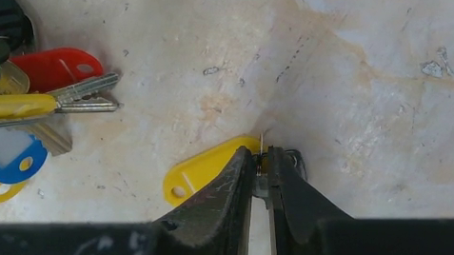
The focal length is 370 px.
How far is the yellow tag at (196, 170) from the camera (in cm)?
15.8
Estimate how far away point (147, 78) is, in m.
0.150
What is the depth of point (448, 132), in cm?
14.7
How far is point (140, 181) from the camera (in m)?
0.159
